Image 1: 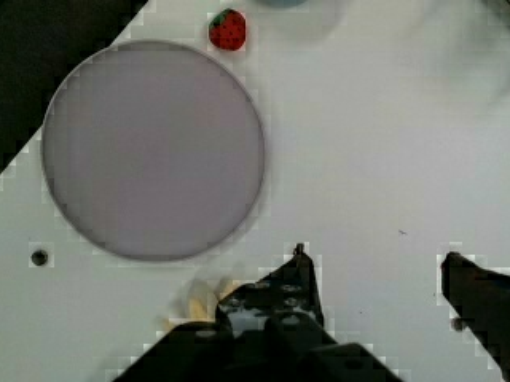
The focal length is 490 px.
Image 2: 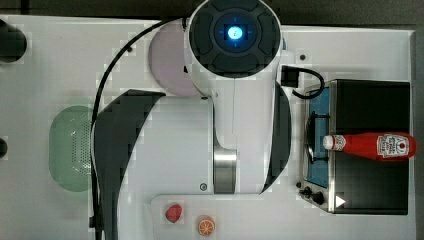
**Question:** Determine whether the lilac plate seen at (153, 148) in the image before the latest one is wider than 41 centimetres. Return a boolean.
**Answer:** False

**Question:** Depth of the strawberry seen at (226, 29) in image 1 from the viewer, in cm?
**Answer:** 52.9

